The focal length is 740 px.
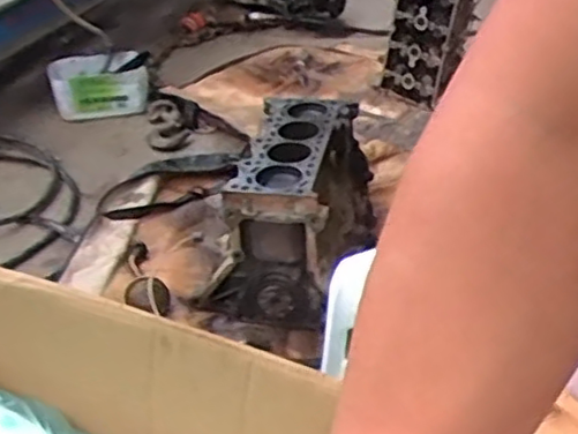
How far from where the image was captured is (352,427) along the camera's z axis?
0.295m

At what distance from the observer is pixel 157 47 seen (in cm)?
207.6

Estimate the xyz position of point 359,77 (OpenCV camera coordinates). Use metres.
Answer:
(0.188, -0.372, 1.980)

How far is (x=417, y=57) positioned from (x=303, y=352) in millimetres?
934

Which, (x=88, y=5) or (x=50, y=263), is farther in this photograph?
(x=88, y=5)

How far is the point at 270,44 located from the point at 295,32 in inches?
3.46

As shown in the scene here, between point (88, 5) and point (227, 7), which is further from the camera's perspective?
point (227, 7)

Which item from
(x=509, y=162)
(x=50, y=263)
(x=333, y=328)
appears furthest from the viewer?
(x=50, y=263)

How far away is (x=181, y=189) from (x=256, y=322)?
0.424 m

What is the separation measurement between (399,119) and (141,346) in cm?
121.5

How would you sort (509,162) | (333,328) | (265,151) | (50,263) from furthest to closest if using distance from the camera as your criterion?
(50,263), (265,151), (333,328), (509,162)

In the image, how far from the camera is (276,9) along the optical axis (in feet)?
7.501

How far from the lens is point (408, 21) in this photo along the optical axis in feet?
5.792

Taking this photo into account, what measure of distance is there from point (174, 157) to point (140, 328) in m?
0.934

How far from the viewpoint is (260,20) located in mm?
2300

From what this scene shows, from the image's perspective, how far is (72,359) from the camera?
0.750m

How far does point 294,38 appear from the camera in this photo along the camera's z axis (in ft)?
7.166

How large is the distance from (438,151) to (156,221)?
116.8 cm

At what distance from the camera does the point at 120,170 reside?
5.319ft

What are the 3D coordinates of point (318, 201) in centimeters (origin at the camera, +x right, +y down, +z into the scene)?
(4.3, -2.2, 106.9)

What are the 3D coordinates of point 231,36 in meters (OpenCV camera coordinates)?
(-0.170, -0.535, 2.211)

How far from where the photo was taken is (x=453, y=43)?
1.735m
